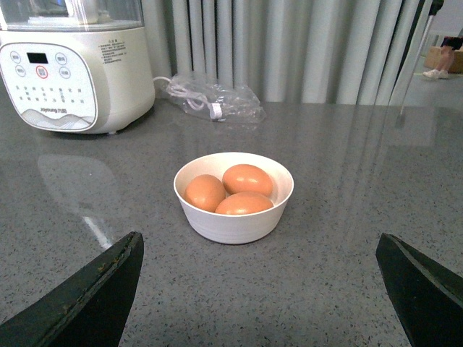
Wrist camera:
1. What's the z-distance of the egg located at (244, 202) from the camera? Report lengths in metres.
0.256 m
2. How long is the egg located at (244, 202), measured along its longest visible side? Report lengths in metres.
0.047 m
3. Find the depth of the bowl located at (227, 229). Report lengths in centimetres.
24.8 cm
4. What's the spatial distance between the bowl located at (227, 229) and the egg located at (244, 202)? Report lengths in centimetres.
2.8 cm
